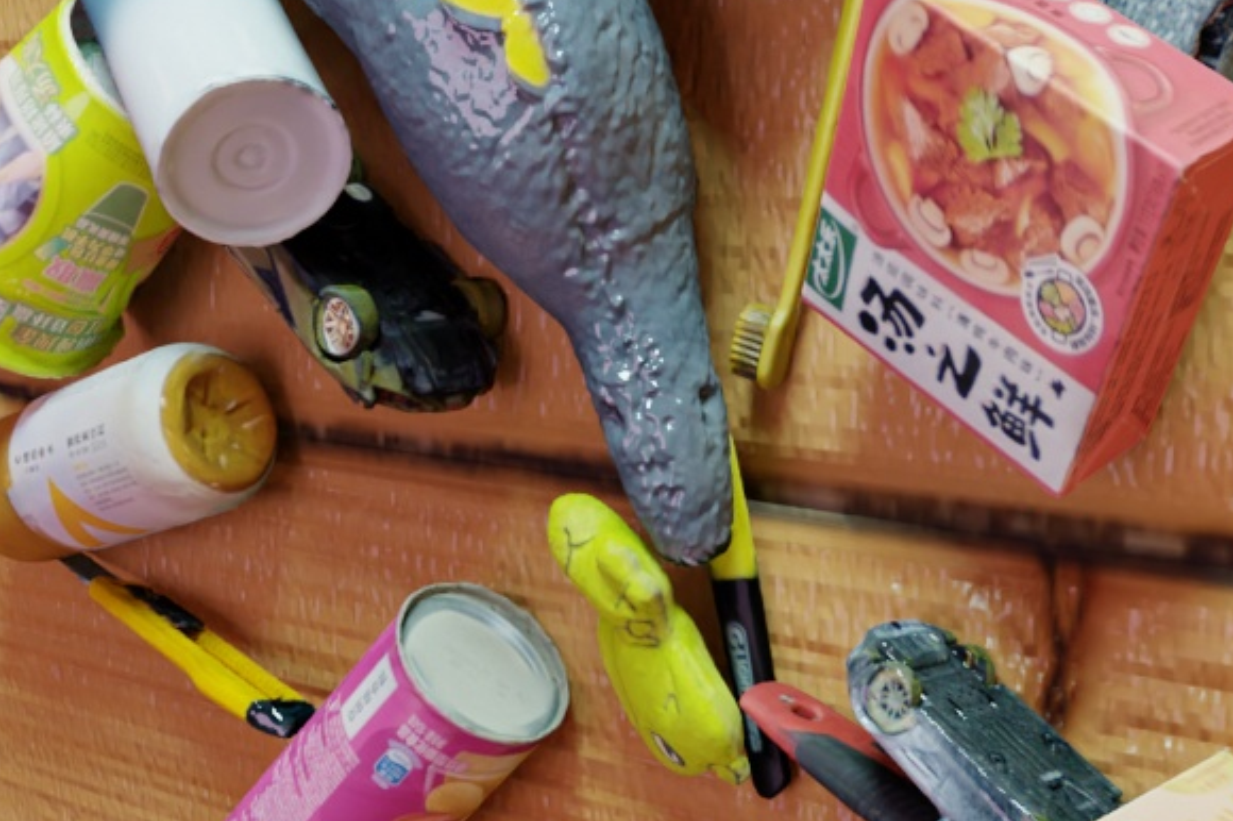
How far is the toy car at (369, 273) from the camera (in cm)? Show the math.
Edge pixels: (315, 223), (476, 399)
True span across the line of sight ≈ 8.5 cm
Span in the image = sqrt((476 - 315)^2 + (399 - 223)^2) = 239 px
Focal length ≈ 1950 px
Depth = focal length * true span / span in the image = 1950 * 8.5 / 239 = 69.4 cm
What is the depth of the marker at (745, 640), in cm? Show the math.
Edge pixels: (731, 447), (786, 788)
True span across the line of sight ≈ 11.3 cm
Span in the image = sqrt((786 - 731)^2 + (788 - 447)^2) = 345 px
Depth = focal length * true span / span in the image = 1950 * 11.3 / 345 = 63.9 cm
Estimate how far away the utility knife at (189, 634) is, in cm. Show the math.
Edge pixels: (64, 557), (299, 730)
True span across the line of sight ≈ 12.1 cm
Span in the image = sqrt((299 - 64)^2 + (730 - 557)^2) = 292 px
Depth = focal length * true span / span in the image = 1950 * 12.1 / 292 = 80.8 cm
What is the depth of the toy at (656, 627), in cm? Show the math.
Edge pixels: (571, 493), (723, 780)
True span across the line of sight ≈ 10.7 cm
Span in the image = sqrt((723 - 571)^2 + (780 - 493)^2) = 325 px
Depth = focal length * true span / span in the image = 1950 * 10.7 / 325 = 64.2 cm
